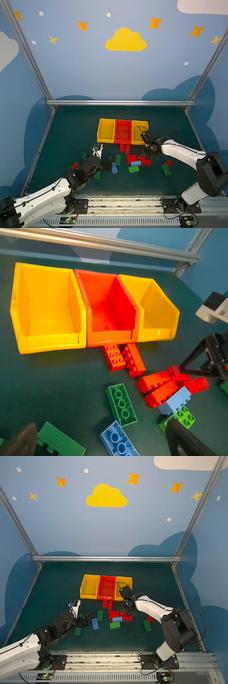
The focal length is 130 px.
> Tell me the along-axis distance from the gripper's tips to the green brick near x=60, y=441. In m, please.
around 0.038 m
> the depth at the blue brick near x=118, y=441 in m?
around 0.195 m
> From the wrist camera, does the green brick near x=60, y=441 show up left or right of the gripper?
left
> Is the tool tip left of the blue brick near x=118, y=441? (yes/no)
yes
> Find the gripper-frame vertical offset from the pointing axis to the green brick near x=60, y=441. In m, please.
down 0.081 m
